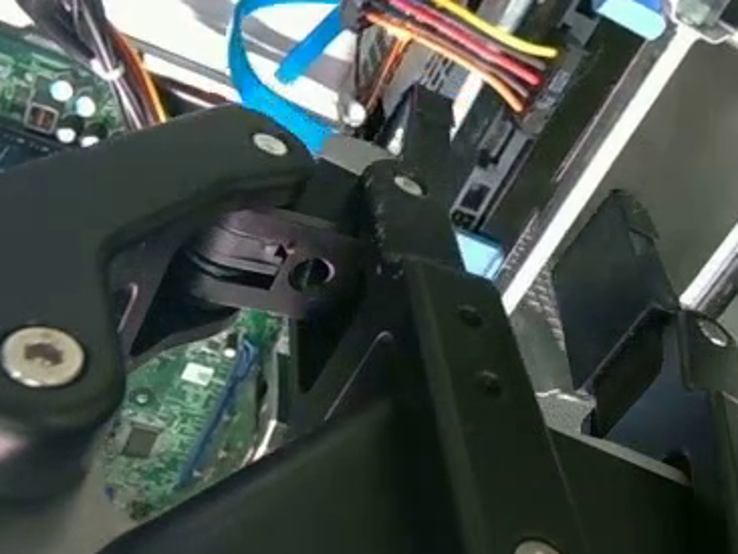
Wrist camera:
The z-distance from the camera to the point at (684, 5) is 17 centimetres.
In the real scene, the point at (505, 156) and the point at (249, 198) are separated by 11 centimetres, point to point.
Looking through the camera, the point at (257, 178) is about 11 centimetres away.
The point at (249, 198) lies at roughly 11 centimetres from the camera.
Seen from the camera, the point at (29, 210) lies at a depth of 8 centimetres.
Relative to the camera, the point at (271, 287) sits at a depth of 12 centimetres.
The distance between the lens and the point at (128, 103) is 27 centimetres.
